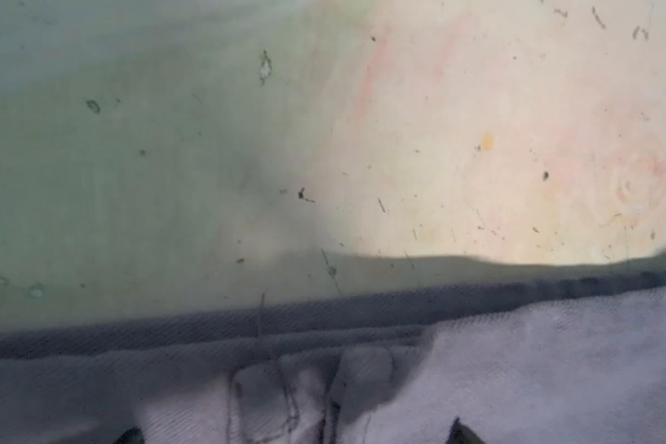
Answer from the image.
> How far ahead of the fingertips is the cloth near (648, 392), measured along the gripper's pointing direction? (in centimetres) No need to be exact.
5
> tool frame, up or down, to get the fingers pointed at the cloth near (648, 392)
down
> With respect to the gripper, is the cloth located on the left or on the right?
right
